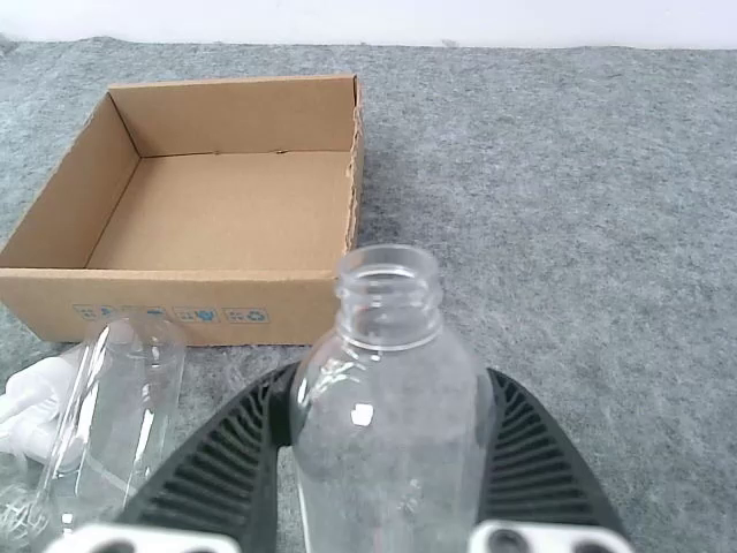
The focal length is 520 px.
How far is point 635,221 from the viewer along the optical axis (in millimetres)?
317

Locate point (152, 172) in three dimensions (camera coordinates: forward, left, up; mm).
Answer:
(382, 166, 77)

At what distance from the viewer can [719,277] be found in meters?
0.29

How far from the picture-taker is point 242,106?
36.0cm

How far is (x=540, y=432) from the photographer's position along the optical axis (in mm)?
106

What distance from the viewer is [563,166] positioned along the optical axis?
35.3 cm

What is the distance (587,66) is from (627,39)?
2.95 inches

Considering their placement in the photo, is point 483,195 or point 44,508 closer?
point 44,508

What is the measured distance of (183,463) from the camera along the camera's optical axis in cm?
9.6

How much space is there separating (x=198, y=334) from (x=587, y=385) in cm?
19.8

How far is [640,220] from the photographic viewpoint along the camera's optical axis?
0.32 m

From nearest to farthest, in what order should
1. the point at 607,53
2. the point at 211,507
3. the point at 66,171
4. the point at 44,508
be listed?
the point at 211,507
the point at 44,508
the point at 66,171
the point at 607,53

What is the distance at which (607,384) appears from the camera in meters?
0.26

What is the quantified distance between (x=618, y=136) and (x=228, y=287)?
29.0 centimetres

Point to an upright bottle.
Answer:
[389,346]

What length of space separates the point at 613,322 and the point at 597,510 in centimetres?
21.1

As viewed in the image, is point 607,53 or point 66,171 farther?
point 607,53

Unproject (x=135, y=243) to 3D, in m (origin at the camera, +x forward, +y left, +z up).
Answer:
(0.337, 0.158, 0.022)
